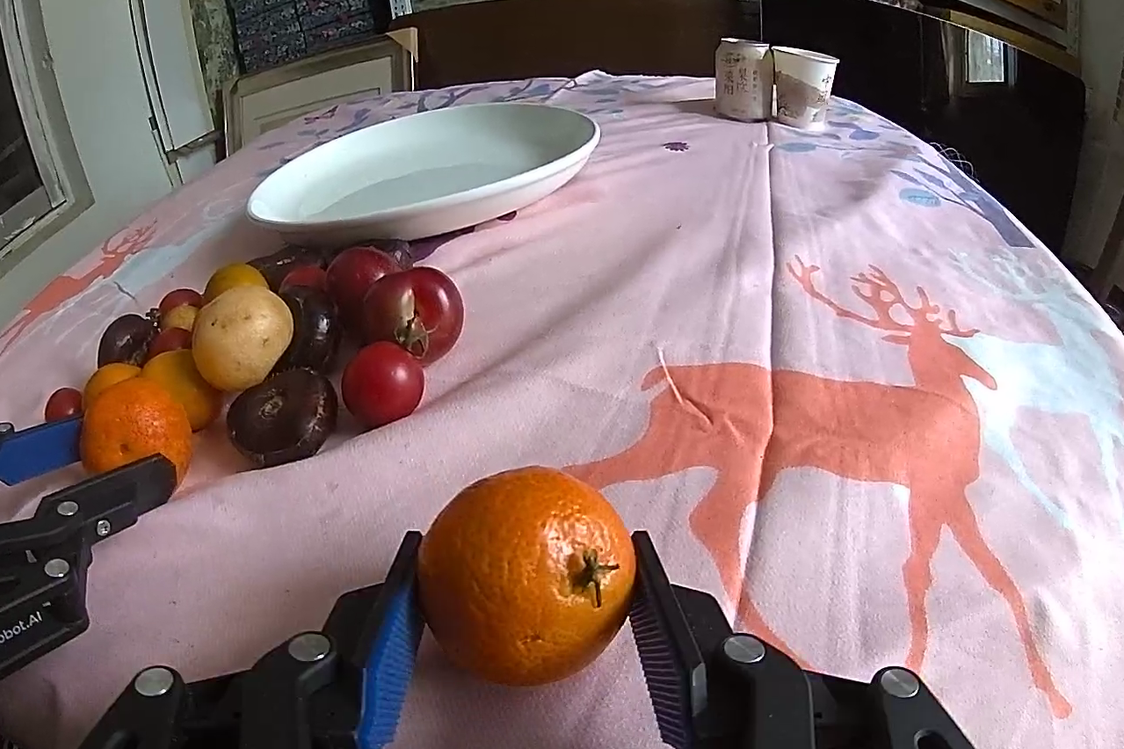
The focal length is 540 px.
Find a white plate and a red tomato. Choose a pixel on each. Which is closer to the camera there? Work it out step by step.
White plate: pixel (449, 169), depth ≈ 39.9 cm
Red tomato: pixel (381, 383), depth ≈ 18.1 cm
Depths: 18.1 < 39.9
Closer: red tomato
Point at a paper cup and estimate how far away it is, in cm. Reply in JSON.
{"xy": [801, 74], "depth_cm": 42.3}
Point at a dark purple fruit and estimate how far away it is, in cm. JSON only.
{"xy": [284, 418], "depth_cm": 17.5}
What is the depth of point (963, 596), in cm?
11.1
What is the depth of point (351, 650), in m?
0.07
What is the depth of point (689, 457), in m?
0.16
